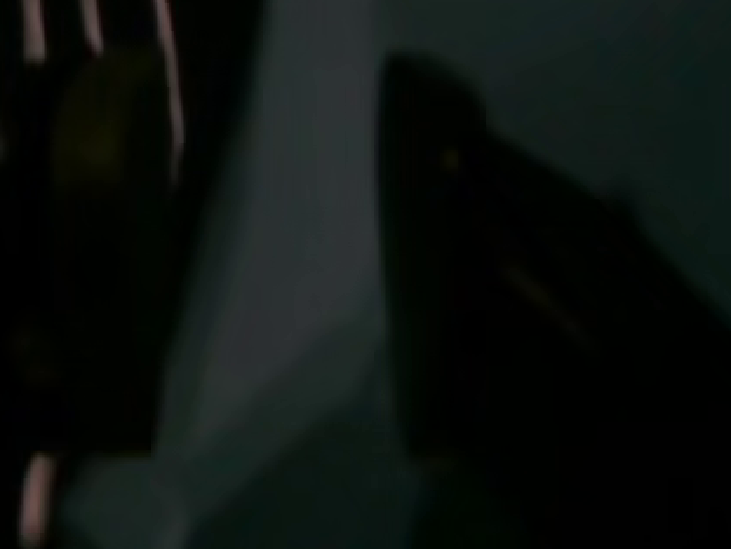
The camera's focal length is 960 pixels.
1. How far away does the surface at (131, 499) sit from the point where this was shot? In metres, please.
~0.228 metres
2. i need the depth for the surface at (256, 42)
In metres, please.
~0.200 metres
3. Judging by depth only, is the surface at (298, 476) nearer to the viewer than the surface at (679, 37)? True or false?
false
4. Along the viewing direction, how far away is the surface at (324, 314)? In metres, please.
~0.197 metres
5. Please report the distance between the lens and the surface at (244, 272). In metres, please.
~0.206 metres
